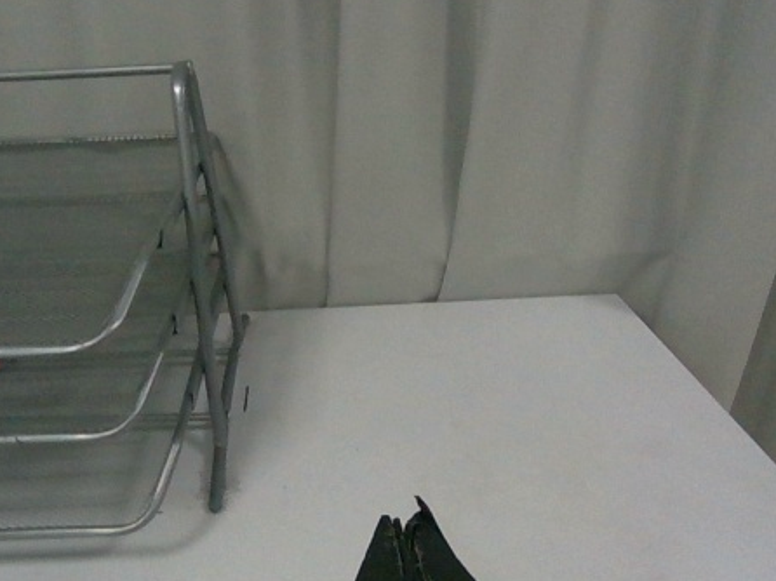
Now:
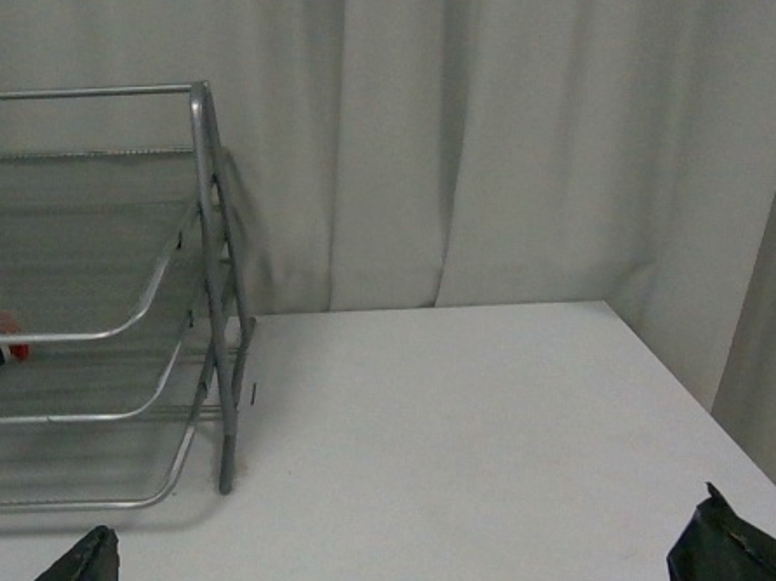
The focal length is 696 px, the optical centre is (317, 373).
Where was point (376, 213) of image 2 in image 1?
[376, 203]
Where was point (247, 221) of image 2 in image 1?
[239, 213]
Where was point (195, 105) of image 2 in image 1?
[177, 88]
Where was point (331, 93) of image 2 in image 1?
[327, 74]
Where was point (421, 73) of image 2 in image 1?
[425, 53]
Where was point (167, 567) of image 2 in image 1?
out of view
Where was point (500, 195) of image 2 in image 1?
[508, 184]
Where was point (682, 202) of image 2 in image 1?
[703, 190]
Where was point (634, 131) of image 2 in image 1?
[652, 114]
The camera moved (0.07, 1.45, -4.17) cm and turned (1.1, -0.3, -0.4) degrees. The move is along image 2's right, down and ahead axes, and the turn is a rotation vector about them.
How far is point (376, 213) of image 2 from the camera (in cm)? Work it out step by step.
Match in image 1: (376, 203)
Lens distortion: small
With the camera's turn undone = (376, 203) rotated by (-1.1, 0.3, 0.4) degrees = (381, 217)
Shift in x = 381 - 376 = 5 px, too small to triangulate
Depth by eye: about 69.2 cm
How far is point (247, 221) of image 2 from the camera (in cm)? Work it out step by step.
Match in image 1: (239, 213)
Lens distortion: small
With the camera's turn undone = (239, 213) rotated by (-1.1, 0.3, 0.4) degrees = (244, 227)
Shift in y = 227 - 221 = 6 px, too small to triangulate
Depth by eye: about 69.5 cm
